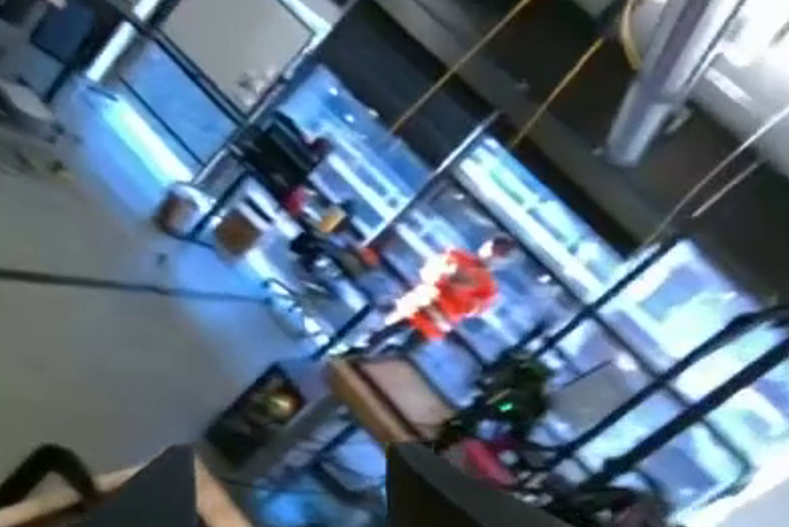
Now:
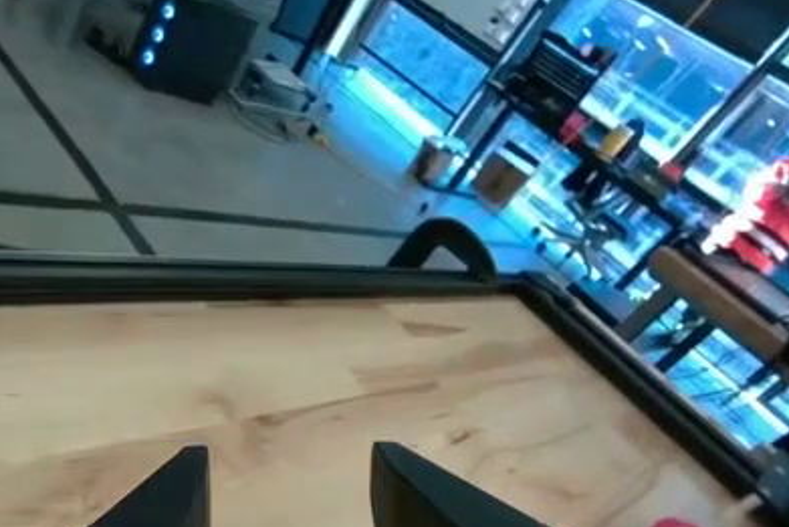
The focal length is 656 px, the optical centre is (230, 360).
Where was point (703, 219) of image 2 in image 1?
[391, 296]
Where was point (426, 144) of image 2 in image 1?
[171, 193]
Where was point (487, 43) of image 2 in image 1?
[235, 103]
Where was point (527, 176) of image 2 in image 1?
[262, 232]
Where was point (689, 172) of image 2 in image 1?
[385, 250]
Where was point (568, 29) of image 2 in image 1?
[300, 111]
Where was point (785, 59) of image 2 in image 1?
[456, 171]
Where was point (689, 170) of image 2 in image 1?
[385, 249]
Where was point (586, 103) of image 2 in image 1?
[312, 177]
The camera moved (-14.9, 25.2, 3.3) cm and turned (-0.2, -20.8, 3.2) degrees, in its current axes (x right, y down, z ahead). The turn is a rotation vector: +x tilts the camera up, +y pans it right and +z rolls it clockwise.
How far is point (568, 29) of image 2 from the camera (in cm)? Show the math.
In image 1: (300, 111)
Lens distortion: small
With the camera's turn undone = (300, 111) rotated by (0.2, 20.8, -3.2) degrees = (546, 70)
Disparity in y = 70 - 29 = 41 px
Pixels from centre = 70 - 360 = -290 px
Depth = (focal length * move down - pixels from centre * move ahead) / disparity = (656 * 25.2 - (-290) * 3.3) / 41 = (16531.2 - (-957)) / 41 = 17488.2 / 41 = 426.5 cm
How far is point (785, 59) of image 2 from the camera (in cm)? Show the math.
In image 1: (456, 171)
Lens distortion: too large to triangulate
Depth by eye ~ 373.7 cm
